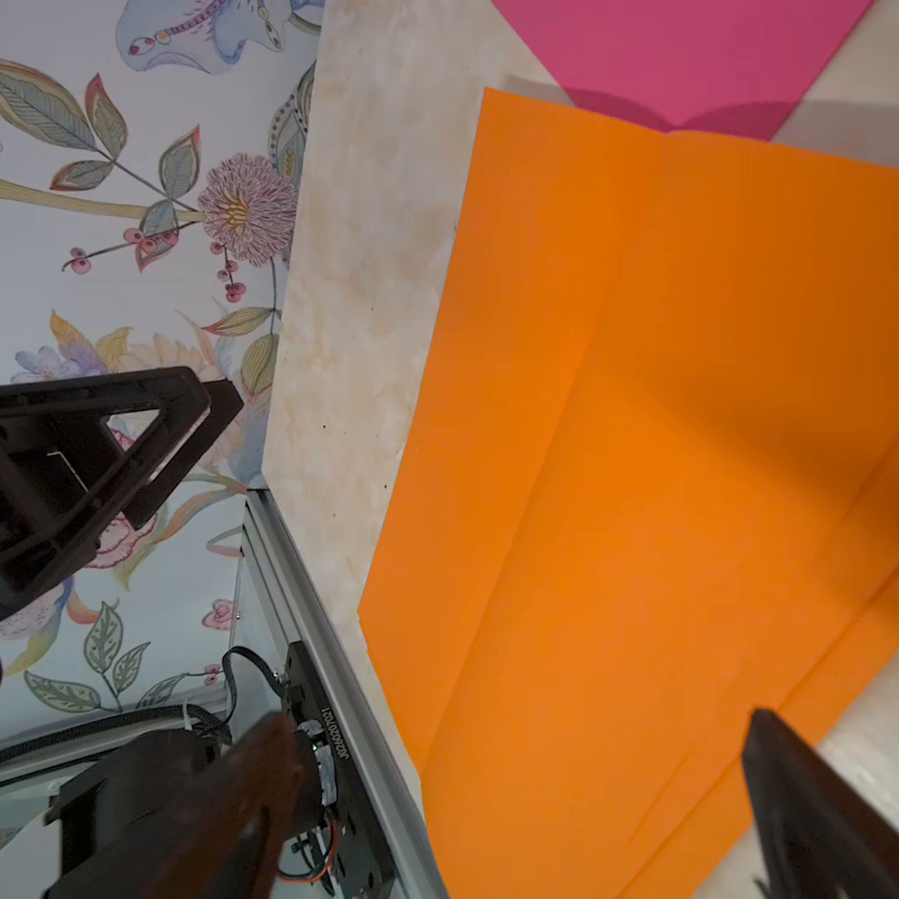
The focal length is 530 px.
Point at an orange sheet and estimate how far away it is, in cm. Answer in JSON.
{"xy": [777, 337], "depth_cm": 13.7}
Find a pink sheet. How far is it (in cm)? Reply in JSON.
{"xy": [662, 63], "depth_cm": 17.3}
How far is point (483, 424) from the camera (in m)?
0.245
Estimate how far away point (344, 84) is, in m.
0.381
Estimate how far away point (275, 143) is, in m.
0.484
